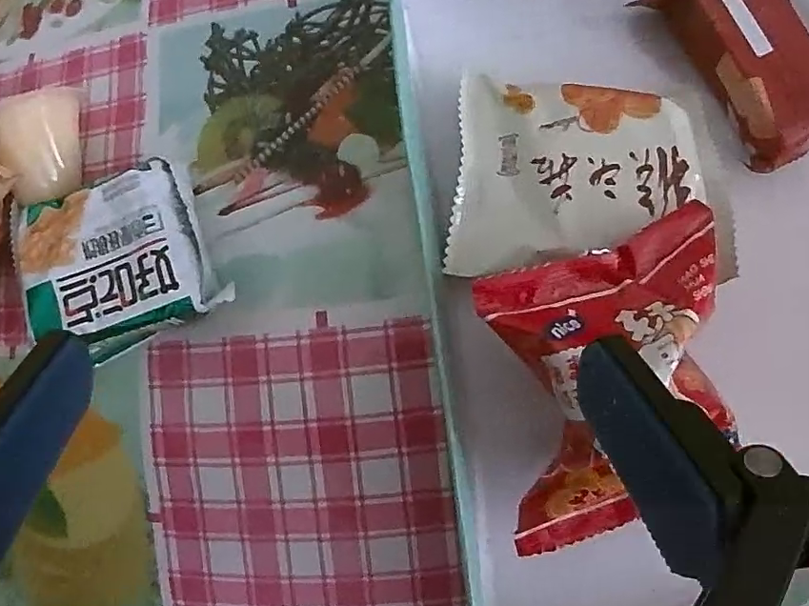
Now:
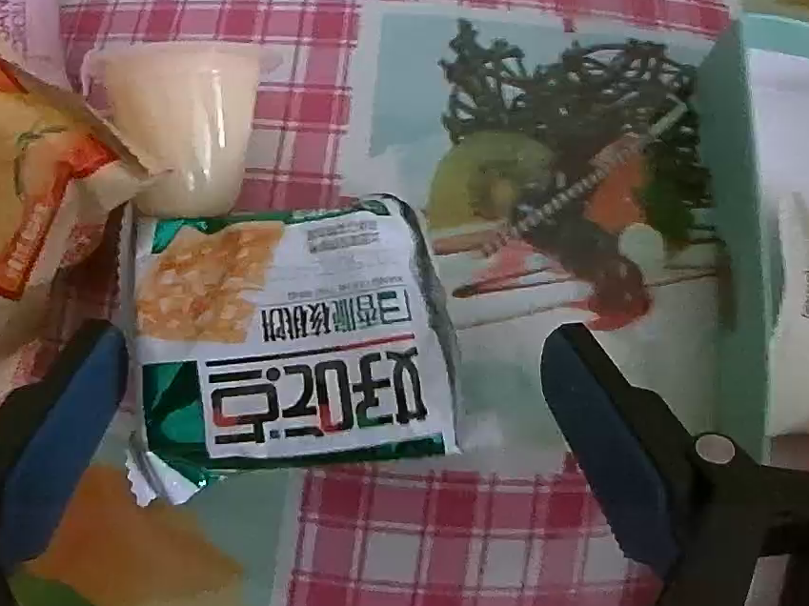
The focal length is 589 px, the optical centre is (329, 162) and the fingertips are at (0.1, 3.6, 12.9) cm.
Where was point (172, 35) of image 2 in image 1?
[36, 89]
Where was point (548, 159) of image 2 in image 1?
[278, 106]
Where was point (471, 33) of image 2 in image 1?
[219, 31]
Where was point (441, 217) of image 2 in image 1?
[206, 165]
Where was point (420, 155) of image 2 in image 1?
[190, 126]
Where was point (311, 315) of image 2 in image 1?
[109, 239]
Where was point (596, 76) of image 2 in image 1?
[314, 34]
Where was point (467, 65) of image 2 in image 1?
[218, 54]
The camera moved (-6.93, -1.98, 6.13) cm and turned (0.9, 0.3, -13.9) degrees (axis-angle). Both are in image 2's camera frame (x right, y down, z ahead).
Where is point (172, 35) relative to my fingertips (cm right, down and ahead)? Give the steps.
Same point in image 1: (36, 89)
Lens distortion: too large to triangulate
Depth by eye ≈ 16.7 cm
Right of the camera ≈ -4.6 cm
Down from the camera ≈ -3.8 cm
From the fingertips = (right, down, depth) - fingertips = (-4.6, -3.8, 16.7) - (0.1, 3.6, 12.9) = (-4.7, -7.4, 3.8) cm
Between the fingers? no
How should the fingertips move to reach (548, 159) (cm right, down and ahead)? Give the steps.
Same point in image 1: (278, 106)
Lens distortion: small
With the camera's turn undone = (278, 106) rotated by (-0.9, -0.3, 13.9) degrees = (289, 104)
Parallax in x = 289 - 548 = -259 px
Pixels from centre = 289 - 329 = -40 px
Depth = (focal length × move right - pixels from centre × move ahead) / parallax = (589 × (-6.93) - (-40) × 6.13) / (-259) = (-4081.77 - (-245.2)) / (-259) = -3836.57 / (-259) = 14.8 cm
Right of the camera ≈ 5.8 cm
Down from the camera ≈ -0.1 cm
From the fingertips = (right, down, depth) - fingertips = (5.8, -0.1, 14.8) - (0.1, 3.6, 12.9) = (5.7, -3.7, 1.9) cm
Between the fingers? no
